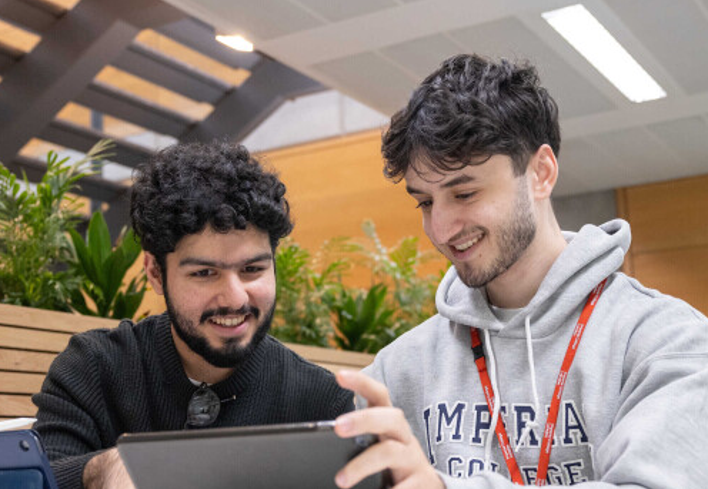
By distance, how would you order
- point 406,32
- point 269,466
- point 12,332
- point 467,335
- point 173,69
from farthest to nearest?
point 173,69 → point 406,32 → point 12,332 → point 467,335 → point 269,466

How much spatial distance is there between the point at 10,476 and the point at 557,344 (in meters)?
0.80

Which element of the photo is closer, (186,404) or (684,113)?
(186,404)

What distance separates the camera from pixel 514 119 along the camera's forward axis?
149cm

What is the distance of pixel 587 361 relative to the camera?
133cm

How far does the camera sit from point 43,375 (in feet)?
9.65

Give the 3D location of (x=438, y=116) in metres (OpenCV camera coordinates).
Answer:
(0.13, -0.20, 1.45)

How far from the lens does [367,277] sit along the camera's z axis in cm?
763

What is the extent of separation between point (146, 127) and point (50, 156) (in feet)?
8.91

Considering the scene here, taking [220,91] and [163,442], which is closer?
[163,442]

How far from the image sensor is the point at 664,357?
1179 mm

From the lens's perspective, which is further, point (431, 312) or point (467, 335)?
point (431, 312)

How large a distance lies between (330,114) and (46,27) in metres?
3.04

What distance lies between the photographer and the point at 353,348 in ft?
15.5

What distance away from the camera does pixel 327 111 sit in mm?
7788

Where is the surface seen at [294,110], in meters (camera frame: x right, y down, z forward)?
(-0.50, -1.13, 7.96)

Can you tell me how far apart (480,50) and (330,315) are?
1729mm

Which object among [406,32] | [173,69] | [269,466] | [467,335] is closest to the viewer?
[269,466]

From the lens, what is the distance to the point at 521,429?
4.56 feet

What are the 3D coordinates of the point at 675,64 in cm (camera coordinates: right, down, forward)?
(179, -100, 535)

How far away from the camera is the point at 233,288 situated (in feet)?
5.53

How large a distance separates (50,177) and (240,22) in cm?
185

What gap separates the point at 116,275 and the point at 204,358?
173cm
